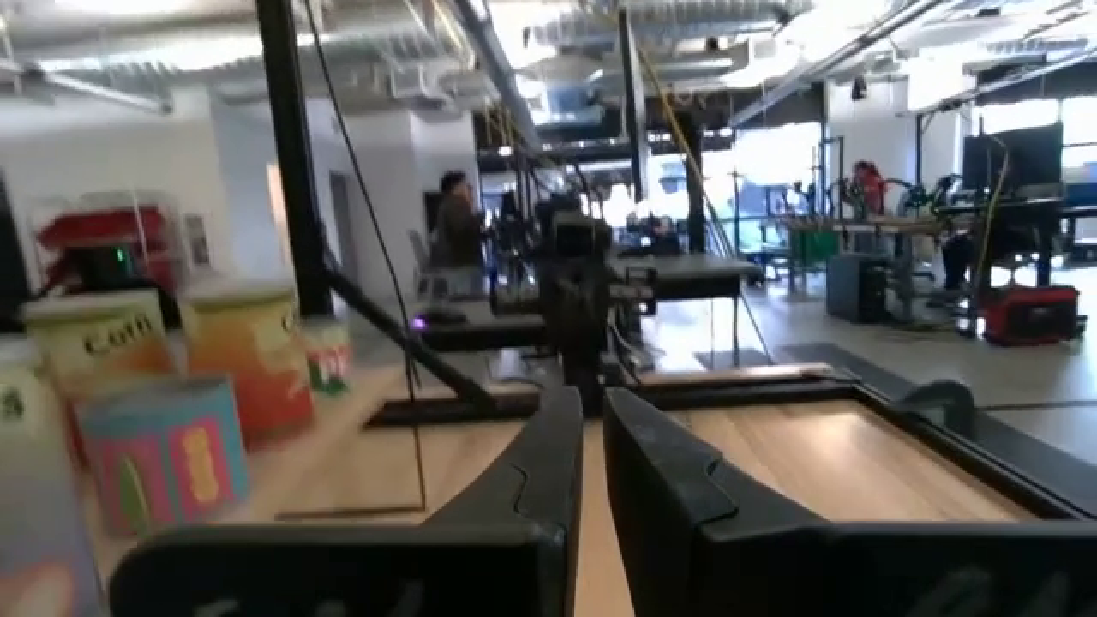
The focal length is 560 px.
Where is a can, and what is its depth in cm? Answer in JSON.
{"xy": [242, 324], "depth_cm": 32.5}
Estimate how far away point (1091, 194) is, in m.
4.644
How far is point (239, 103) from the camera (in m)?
4.640
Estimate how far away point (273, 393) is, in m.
0.339
